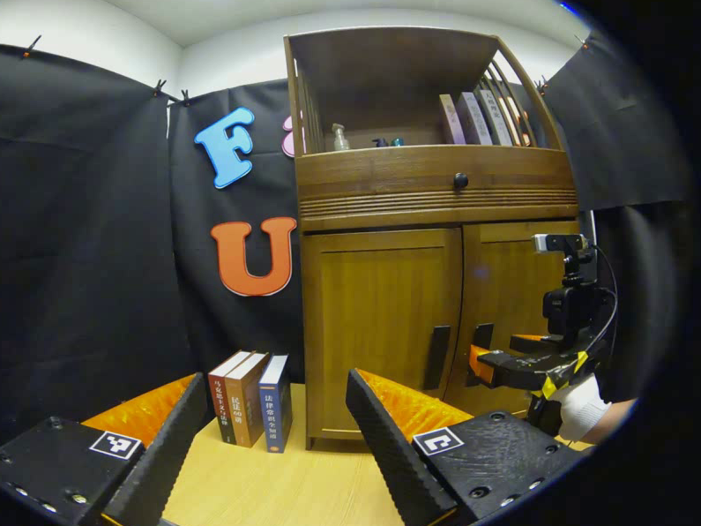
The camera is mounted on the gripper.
[request] How much is the distance from the spot at (214, 360) to the spot at (70, 255) (centimetres)? Round it.
[reply] roughly 67 cm
[request] How much is the distance from the spot at (137, 93) to the spot at (433, 287) (centimetres)? Round it.
[reply] roughly 113 cm
[request] How much is the distance from the spot at (398, 370) to the spot at (144, 414) (centimetres)? Round it.
[reply] roughly 47 cm
[request] Distance from camera to the spot at (137, 93) minus distance to the spot at (384, 165): what is it (centimetres)? Round it.
[reply] roughly 17 cm
